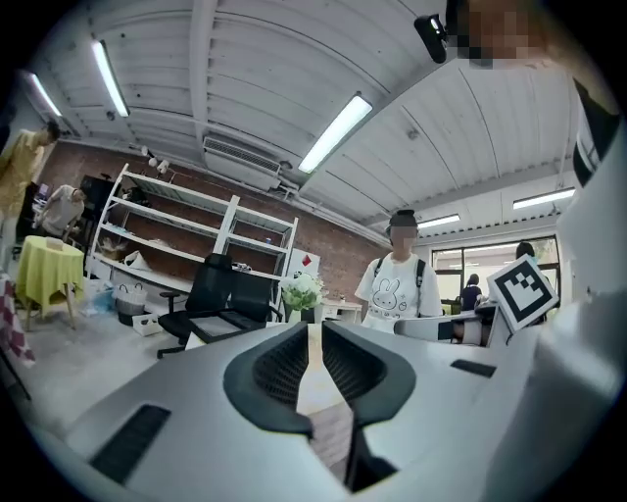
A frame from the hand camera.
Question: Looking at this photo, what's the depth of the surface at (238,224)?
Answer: about 8.0 feet

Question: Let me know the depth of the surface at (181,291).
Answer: about 5.8 feet

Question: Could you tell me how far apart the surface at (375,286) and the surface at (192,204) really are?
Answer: about 9.6 feet

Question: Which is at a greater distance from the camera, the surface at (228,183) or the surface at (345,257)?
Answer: the surface at (345,257)

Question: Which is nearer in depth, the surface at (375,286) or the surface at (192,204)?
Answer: the surface at (375,286)

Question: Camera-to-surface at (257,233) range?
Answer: about 8.5 feet

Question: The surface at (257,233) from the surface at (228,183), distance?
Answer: about 3.7 feet

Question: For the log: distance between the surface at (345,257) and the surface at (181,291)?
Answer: about 10.9 feet

